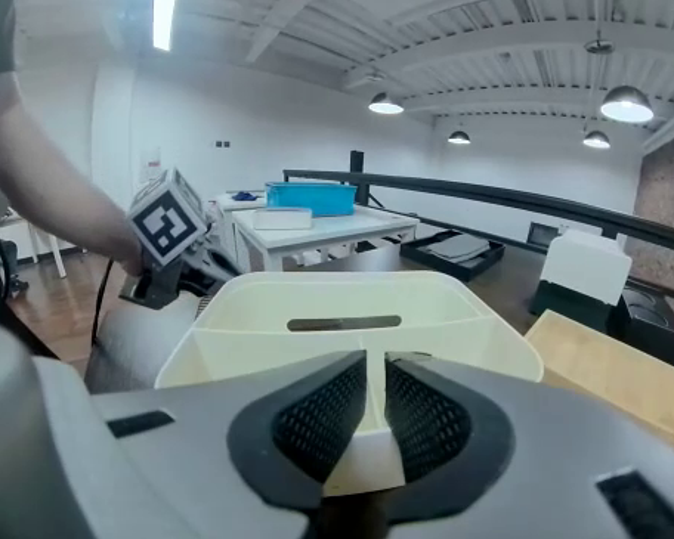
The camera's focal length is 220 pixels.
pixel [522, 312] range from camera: 33 cm.
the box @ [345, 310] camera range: 23 cm.
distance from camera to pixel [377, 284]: 22 cm.
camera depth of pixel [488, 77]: 238 cm.
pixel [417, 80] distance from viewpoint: 312 cm.
